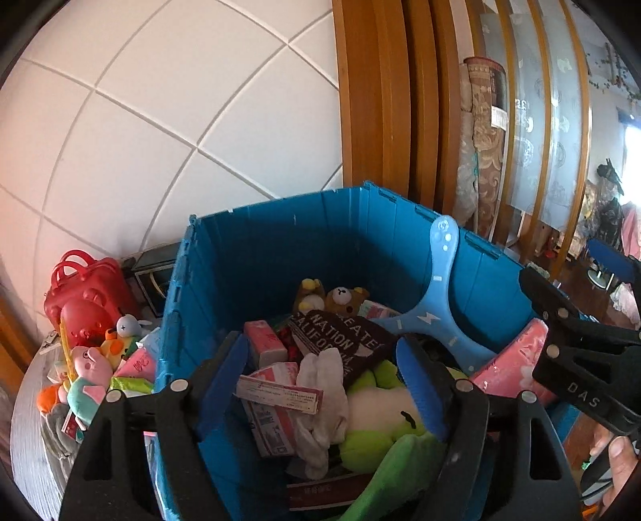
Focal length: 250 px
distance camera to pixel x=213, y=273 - 40.8 cm
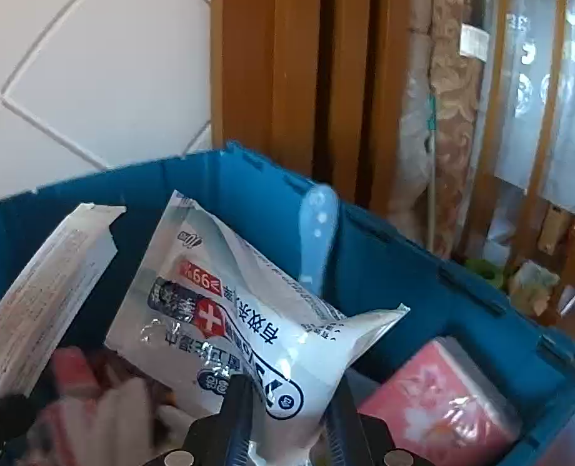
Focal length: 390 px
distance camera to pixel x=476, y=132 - 110.8 cm
